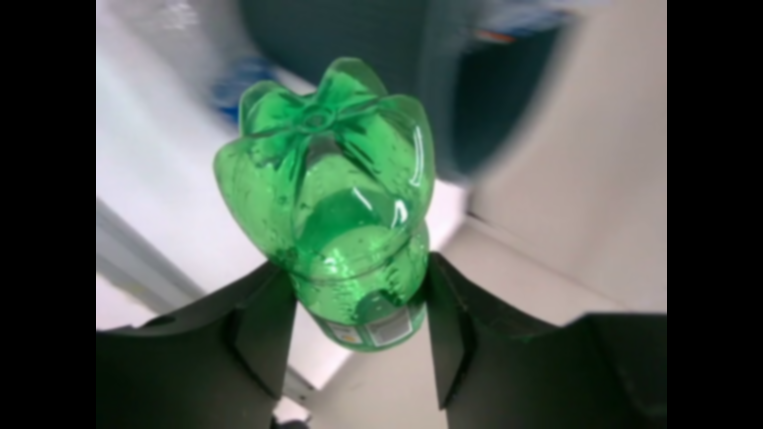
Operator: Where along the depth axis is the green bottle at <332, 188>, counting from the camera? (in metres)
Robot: The green bottle at <332, 188> sits about 0.084 meters away.
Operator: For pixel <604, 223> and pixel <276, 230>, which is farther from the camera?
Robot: Pixel <604, 223> is further.
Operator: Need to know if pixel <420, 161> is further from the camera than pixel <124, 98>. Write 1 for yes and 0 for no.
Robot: 0
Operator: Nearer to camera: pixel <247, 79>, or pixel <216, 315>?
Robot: That's pixel <216, 315>.
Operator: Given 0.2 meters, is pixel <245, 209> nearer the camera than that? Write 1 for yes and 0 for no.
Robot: 1
